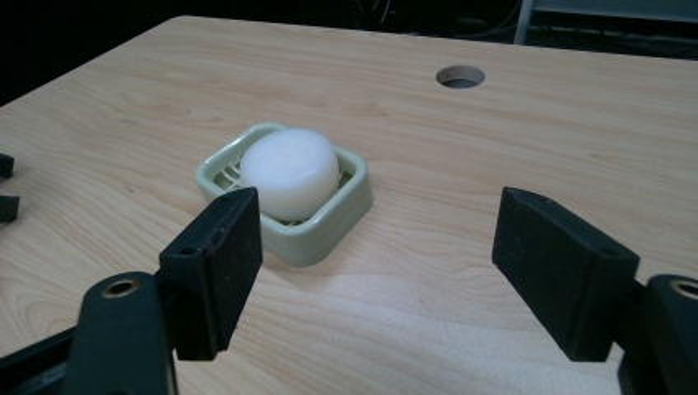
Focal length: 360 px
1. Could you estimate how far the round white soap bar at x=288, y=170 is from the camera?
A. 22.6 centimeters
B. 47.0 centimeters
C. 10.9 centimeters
A
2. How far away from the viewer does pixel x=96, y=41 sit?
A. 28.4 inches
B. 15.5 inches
A
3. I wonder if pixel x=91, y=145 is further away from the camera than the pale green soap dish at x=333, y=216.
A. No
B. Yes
B
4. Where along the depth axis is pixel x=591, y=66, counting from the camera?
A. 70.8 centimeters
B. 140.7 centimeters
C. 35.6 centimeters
C
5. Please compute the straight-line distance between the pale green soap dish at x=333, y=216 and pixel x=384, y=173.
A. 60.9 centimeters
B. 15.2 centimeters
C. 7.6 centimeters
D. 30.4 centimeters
C
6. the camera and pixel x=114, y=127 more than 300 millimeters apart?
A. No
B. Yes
B
